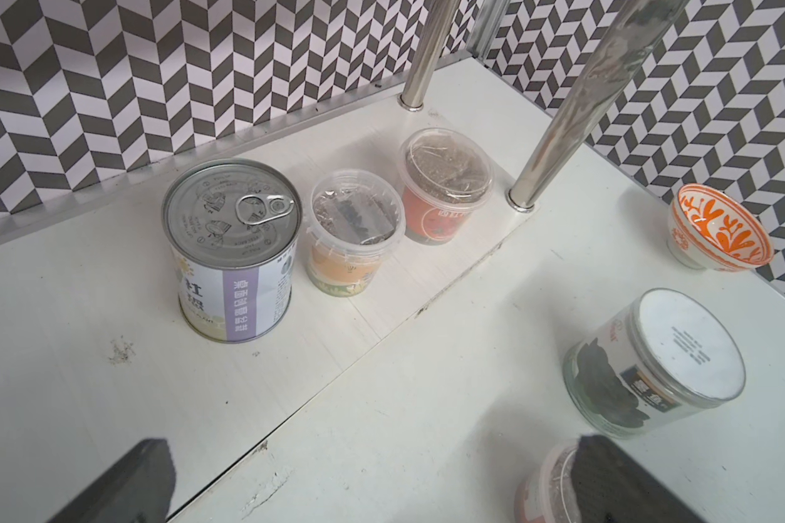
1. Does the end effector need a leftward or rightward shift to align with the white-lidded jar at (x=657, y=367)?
right
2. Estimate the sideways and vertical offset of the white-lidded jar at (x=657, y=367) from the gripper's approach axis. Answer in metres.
right: 0.218 metres / down: 0.144 metres
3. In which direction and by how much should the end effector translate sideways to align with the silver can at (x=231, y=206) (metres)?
left: 0.068 metres
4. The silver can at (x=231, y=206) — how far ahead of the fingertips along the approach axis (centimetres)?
14.8 centimetres
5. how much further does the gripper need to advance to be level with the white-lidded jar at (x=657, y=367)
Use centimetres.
16.1 centimetres
